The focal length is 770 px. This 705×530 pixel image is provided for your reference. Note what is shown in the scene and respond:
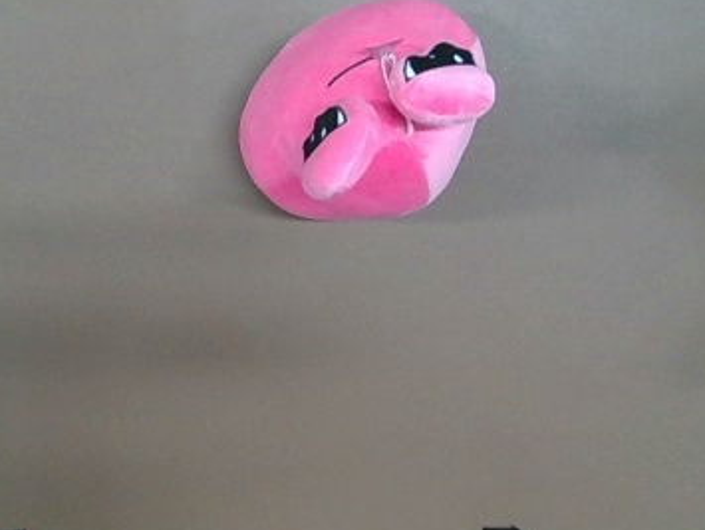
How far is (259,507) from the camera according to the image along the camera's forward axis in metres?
0.70

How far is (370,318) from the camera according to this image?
66.6cm

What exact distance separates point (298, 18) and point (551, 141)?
0.23 m

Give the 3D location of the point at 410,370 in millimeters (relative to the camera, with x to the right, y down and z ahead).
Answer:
(49, 92, 677)

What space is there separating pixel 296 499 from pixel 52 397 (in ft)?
0.78

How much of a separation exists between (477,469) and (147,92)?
436 mm

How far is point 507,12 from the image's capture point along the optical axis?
2.020 feet

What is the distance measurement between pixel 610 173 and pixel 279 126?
0.30 m

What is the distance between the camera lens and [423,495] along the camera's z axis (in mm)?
703

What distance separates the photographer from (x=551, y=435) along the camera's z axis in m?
0.69

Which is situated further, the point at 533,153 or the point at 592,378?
the point at 592,378

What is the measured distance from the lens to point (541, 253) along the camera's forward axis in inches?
25.92

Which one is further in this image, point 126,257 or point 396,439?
point 396,439

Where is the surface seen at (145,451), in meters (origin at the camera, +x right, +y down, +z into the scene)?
(-0.187, 0.169, 0.685)

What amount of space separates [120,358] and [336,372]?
0.625 ft

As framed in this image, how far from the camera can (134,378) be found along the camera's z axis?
26.37 inches

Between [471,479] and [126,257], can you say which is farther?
[471,479]

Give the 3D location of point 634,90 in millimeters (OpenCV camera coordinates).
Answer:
(227, -141, 632)

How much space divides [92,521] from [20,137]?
0.35 metres

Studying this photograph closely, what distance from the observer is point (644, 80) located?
63.1 cm

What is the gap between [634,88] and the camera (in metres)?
0.63
